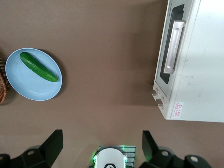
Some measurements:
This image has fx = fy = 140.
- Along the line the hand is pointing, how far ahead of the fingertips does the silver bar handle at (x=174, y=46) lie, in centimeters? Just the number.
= 20.3
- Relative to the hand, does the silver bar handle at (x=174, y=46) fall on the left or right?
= right
